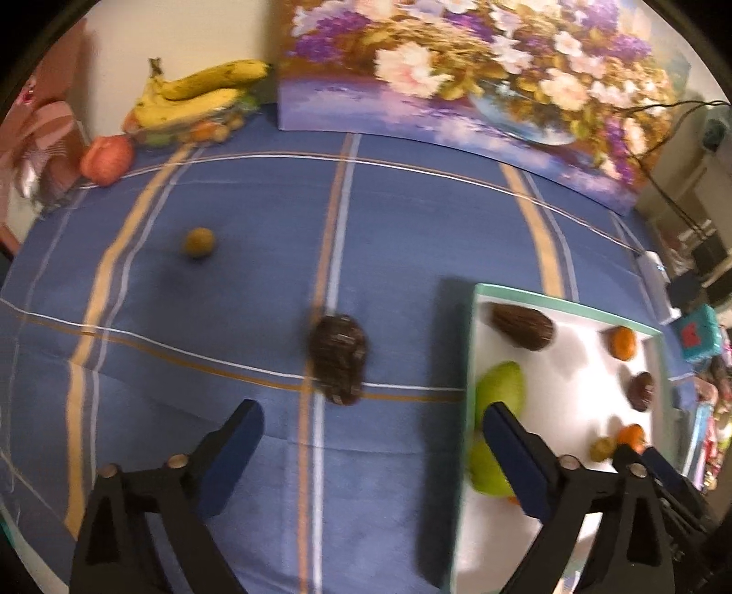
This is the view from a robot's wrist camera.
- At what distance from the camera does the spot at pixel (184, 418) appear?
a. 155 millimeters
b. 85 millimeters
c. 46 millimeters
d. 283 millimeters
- a
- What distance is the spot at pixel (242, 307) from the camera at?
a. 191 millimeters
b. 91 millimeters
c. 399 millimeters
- a
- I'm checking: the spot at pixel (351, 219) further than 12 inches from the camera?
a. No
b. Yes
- a
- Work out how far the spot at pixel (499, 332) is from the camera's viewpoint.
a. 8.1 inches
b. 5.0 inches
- a
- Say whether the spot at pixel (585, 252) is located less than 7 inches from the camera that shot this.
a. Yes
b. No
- b
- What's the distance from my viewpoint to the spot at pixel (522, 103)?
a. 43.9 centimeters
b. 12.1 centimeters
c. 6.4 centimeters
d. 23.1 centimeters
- d
